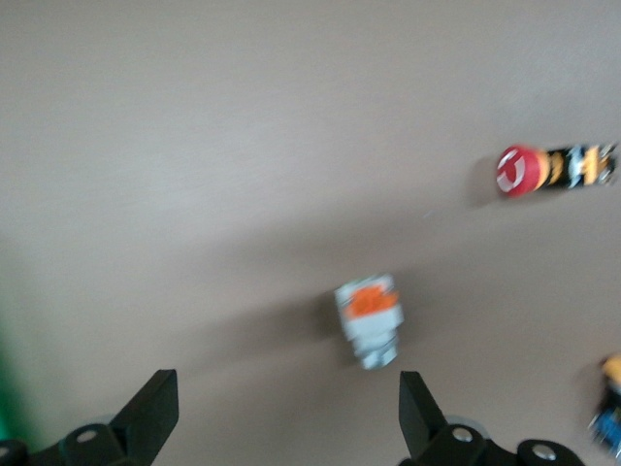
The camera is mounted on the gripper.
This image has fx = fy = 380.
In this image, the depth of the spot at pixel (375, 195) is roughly 29.0 cm.
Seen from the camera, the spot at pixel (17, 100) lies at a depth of 26.1 cm.
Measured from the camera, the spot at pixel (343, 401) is 30.7 cm away.
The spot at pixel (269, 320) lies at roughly 29.4 cm from the camera.
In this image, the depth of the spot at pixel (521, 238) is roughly 30.4 cm.
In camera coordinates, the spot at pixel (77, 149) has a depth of 26.8 cm.
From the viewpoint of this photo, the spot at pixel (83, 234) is 27.4 cm away.
